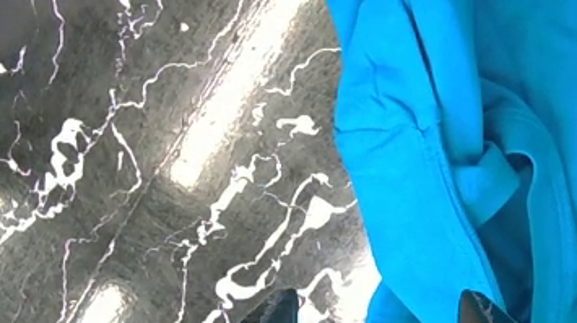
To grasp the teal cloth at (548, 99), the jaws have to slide right.
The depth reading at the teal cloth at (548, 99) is 0.299 m.
